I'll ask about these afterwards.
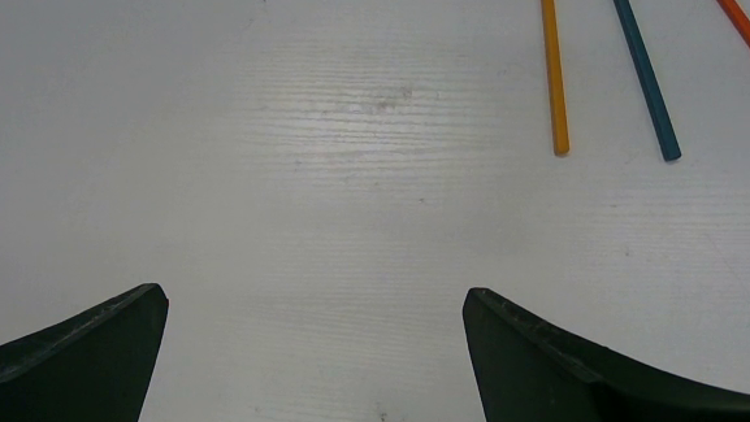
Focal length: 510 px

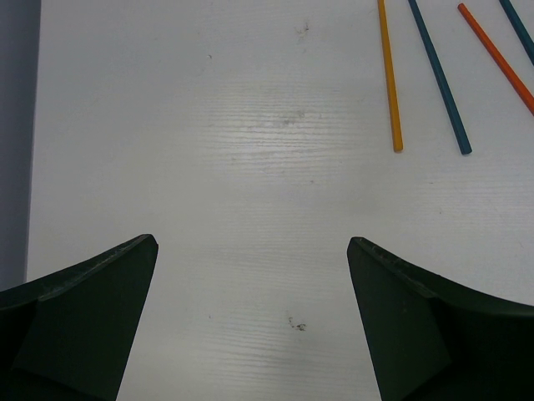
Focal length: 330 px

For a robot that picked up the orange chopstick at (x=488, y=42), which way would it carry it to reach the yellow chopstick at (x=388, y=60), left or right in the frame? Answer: left
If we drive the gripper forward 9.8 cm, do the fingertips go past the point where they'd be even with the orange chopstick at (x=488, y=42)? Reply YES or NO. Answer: NO
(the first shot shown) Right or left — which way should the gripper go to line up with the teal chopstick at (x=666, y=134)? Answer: right
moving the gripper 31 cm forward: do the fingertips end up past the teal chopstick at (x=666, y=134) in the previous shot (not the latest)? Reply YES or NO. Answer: YES
